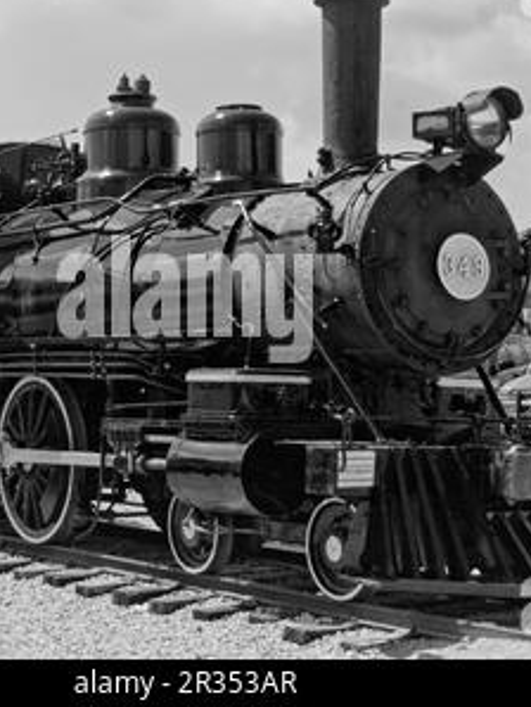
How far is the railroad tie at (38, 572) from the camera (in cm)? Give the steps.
Opposite edges: (13, 574), (63, 566)
Physical size ≈ 34.9 cm
Apparent size = √((63 - 13)² + (574 - 566)²) = 51 px
Focal length ≈ 1290 px
Distance from the camera = focal length × physical size / apparent size = 1290 × 34.9 / 51 = 882.8 cm
